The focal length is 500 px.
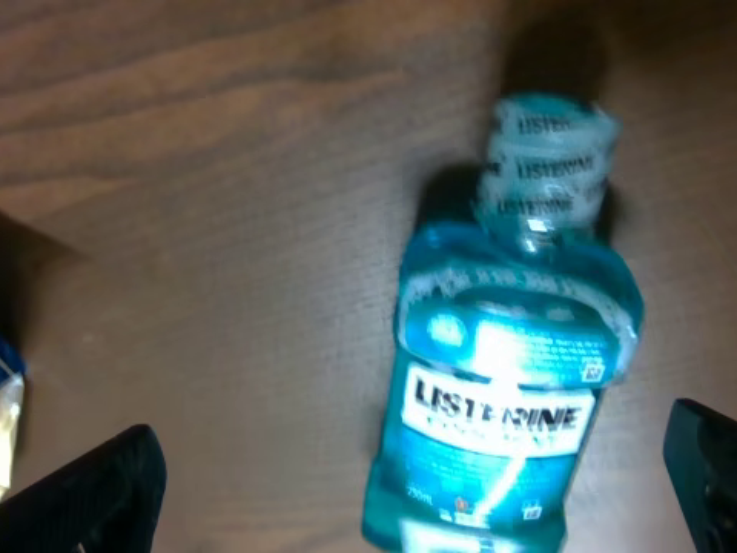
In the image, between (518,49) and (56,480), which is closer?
(56,480)

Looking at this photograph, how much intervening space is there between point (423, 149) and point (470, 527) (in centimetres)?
12.7

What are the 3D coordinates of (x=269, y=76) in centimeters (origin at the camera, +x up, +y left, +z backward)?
(6.2, 3.0, -15.4)

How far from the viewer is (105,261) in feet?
0.648

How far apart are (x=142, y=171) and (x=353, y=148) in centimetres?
7.6

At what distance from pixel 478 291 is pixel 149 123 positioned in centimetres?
12.1

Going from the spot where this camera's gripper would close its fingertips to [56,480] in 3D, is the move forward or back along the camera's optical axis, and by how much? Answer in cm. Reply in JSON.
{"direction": "back", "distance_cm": 2.0}

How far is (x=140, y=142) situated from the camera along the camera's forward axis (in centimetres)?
17.3

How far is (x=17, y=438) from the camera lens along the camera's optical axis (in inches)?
10.02

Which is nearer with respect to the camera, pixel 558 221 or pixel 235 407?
pixel 558 221

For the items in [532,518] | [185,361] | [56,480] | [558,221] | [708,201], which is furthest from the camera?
[185,361]

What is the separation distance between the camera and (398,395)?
0.163m

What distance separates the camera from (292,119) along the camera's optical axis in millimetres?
159

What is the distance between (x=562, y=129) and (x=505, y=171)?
0.017 metres

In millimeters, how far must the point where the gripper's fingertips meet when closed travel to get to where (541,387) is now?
63

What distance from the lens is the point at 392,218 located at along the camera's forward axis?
167mm

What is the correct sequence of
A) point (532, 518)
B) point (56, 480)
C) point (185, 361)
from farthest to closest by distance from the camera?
point (185, 361) → point (532, 518) → point (56, 480)

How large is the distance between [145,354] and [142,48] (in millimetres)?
120

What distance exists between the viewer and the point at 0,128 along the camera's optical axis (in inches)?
7.13

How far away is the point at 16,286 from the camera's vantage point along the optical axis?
212 mm

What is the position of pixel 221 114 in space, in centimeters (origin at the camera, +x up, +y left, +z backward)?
(5.2, 4.7, -16.3)

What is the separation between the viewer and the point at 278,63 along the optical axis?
152 mm

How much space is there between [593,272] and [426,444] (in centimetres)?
7.5

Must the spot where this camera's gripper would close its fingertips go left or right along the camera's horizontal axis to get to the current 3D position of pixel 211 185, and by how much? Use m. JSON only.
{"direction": "left", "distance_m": 0.059}

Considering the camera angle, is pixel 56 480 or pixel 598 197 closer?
pixel 56 480

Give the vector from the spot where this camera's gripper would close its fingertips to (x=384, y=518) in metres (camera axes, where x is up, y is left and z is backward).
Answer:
(-0.054, -0.001, -0.087)

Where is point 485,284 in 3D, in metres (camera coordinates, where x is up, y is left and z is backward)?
(-0.002, -0.032, -0.132)
